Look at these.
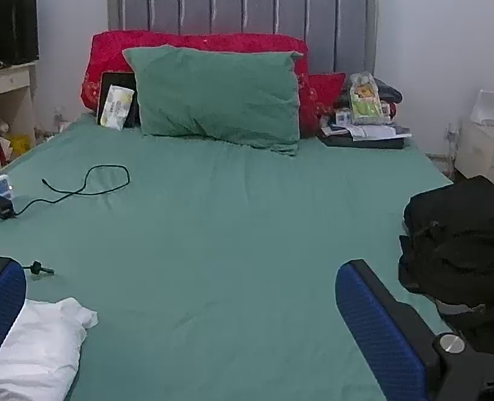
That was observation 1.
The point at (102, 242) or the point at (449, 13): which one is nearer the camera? the point at (102, 242)
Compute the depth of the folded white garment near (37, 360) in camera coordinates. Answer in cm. 39.7 centimeters
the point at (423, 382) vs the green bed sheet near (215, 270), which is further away the green bed sheet near (215, 270)
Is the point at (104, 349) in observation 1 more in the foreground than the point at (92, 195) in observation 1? yep
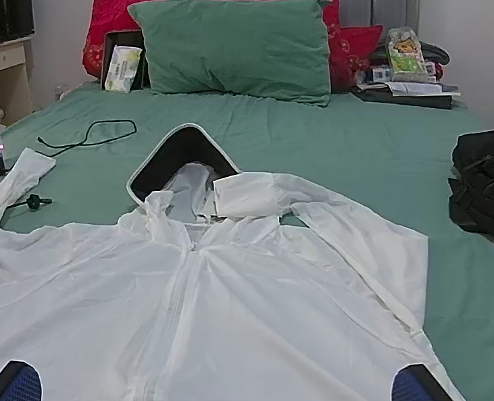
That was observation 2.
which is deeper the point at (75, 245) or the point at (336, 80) the point at (336, 80)
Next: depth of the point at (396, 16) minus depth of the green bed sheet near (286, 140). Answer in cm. 78.2 centimeters
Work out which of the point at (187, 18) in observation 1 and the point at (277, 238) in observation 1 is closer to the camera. the point at (277, 238) in observation 1
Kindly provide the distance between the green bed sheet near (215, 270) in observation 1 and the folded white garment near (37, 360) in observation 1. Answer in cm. 36.9 centimeters
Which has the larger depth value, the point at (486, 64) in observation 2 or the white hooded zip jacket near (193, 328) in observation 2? the point at (486, 64) in observation 2
